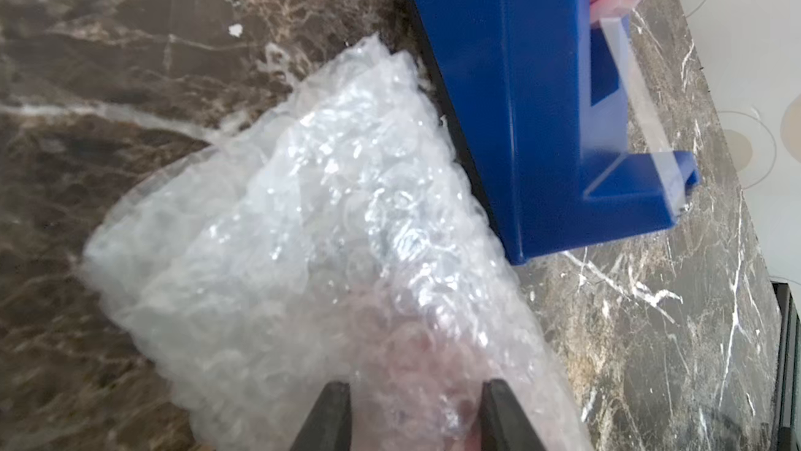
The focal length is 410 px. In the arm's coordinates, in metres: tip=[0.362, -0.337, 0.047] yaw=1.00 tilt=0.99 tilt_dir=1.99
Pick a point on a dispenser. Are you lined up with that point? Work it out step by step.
Dispenser: pixel (497, 26)
Spot straight below the gripper: (412, 404)
Error right in the image ≈ 0.035 m
Error up in the image ≈ 0.108 m
Image right, in the arm's axes = (cos(yaw), sin(yaw)) = (cos(1.00), sin(1.00)) = (0.540, 0.841)
Image up, in the arm's axes = (-sin(yaw), cos(yaw)) = (-0.841, 0.540)
Move = error right · image right + error up · image up = 0.035 · (0.540, 0.841) + 0.108 · (-0.841, 0.540) = (-0.072, 0.088) m
Goal = tip + move = (0.362, -0.337) + (-0.072, 0.088) = (0.290, -0.249) m
Distance to move = √((-0.072)² + 0.088²) = 0.114 m
Lined up (within 0.02 m)? 0.114 ≥ 0.02, so no
